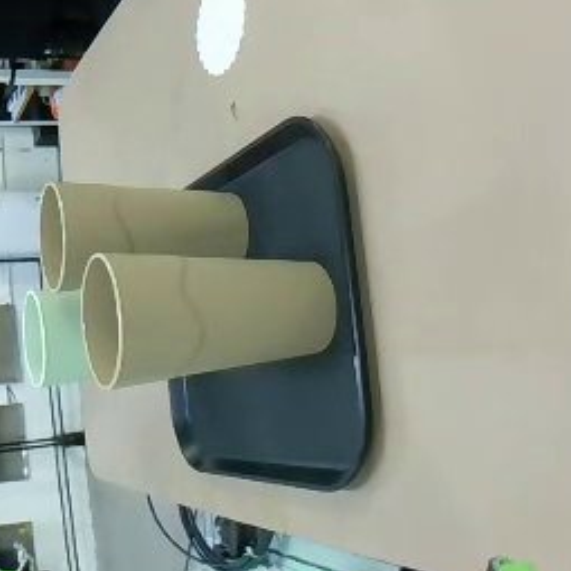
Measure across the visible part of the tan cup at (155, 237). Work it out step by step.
Real size ≈ 16.8 cm
Edge pixels: (41, 237), (247, 237)
Size in the image = 247 − 41 = 206 px
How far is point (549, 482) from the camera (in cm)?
38.5
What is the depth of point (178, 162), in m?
0.778
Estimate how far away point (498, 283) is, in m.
0.409
